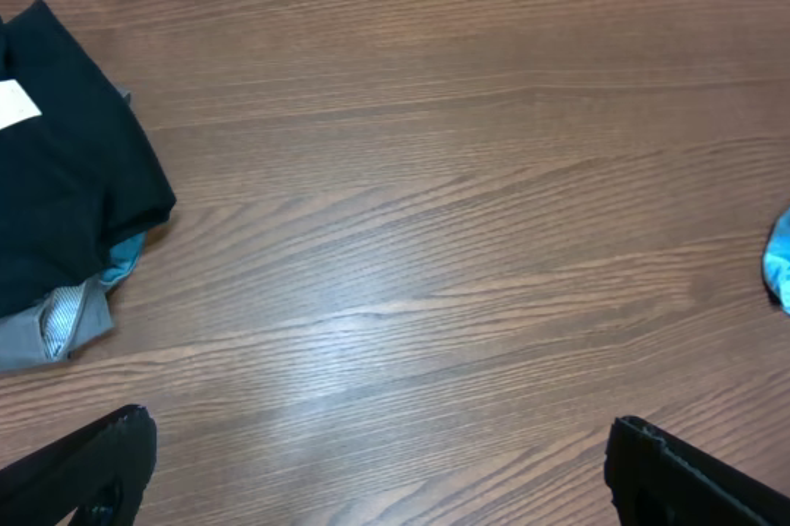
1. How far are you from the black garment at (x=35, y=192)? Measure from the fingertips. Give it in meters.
0.310 meters
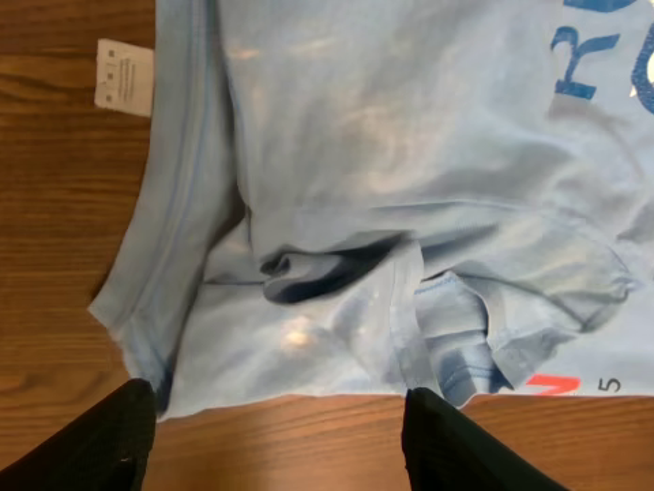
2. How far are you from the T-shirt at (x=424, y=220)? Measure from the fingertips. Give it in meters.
0.142 meters
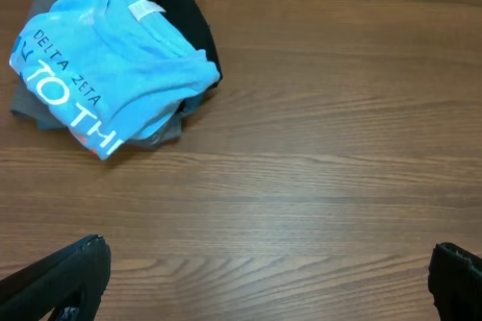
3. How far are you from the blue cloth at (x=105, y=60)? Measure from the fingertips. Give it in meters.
0.430 meters
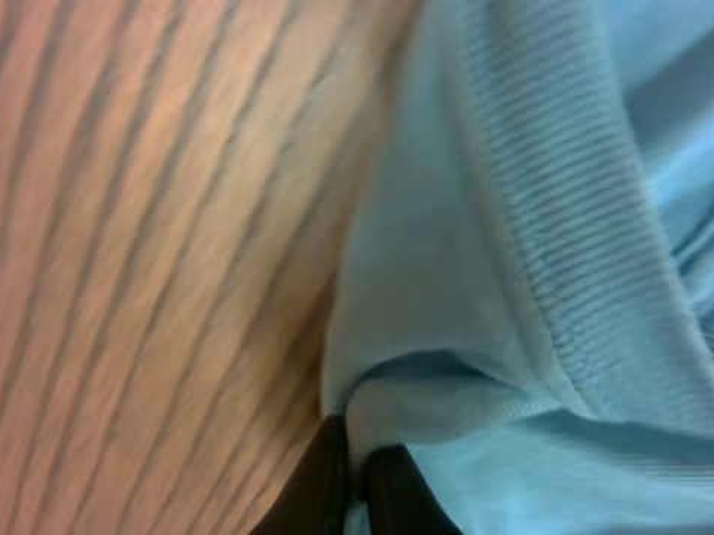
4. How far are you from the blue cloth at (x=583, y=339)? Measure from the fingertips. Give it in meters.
0.048 meters
